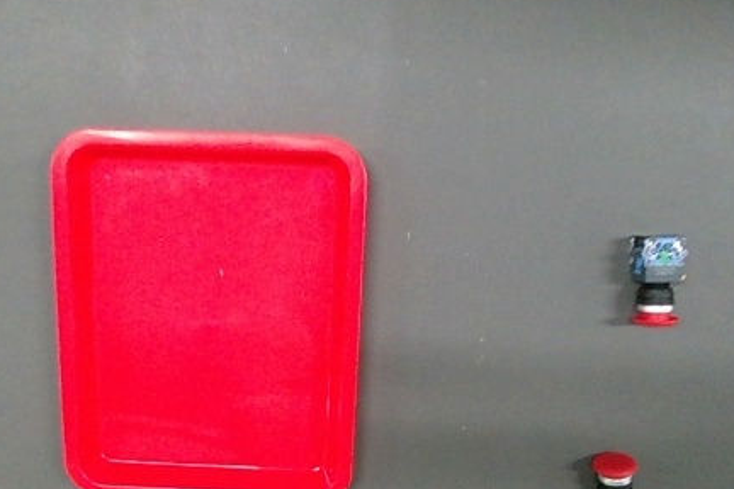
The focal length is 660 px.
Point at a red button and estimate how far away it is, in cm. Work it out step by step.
Pixel: (614, 466)
Endpoints: (592, 465), (638, 465)
Size in pixels = 638 - 592 = 46 px
Actual size ≈ 4.0 cm
Distance from the camera = focal length · actual size / size in pixels = 660 · 4.0 / 46 = 57.4 cm
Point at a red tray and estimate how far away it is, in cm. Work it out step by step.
Pixel: (209, 248)
Endpoints: (58, 311), (358, 323)
Size in pixels = √((358 - 58)² + (323 - 311)²) = 300 px
Actual size ≈ 26.7 cm
Distance from the camera = focal length · actual size / size in pixels = 660 · 26.7 / 300 = 58.7 cm
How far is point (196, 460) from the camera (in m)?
0.633
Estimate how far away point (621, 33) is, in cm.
54.2
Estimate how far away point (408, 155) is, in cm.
56.8
